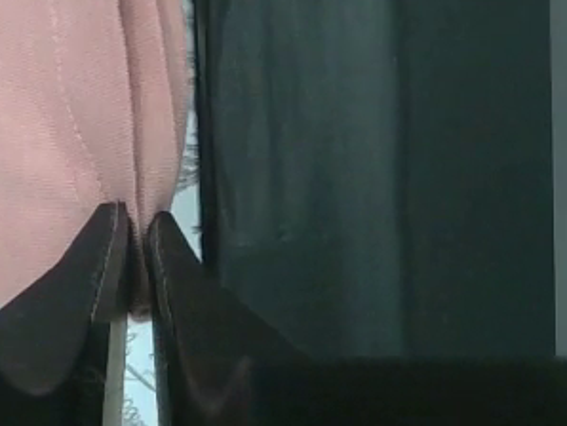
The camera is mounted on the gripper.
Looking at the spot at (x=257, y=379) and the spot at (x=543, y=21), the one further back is the spot at (x=543, y=21).
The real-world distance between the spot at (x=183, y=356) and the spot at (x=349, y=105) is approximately 18.2 cm.
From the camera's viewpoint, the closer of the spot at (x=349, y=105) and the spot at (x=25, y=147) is the spot at (x=25, y=147).
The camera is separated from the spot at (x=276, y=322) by 25.6 cm.
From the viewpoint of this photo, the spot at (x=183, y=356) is 7.9 cm away.
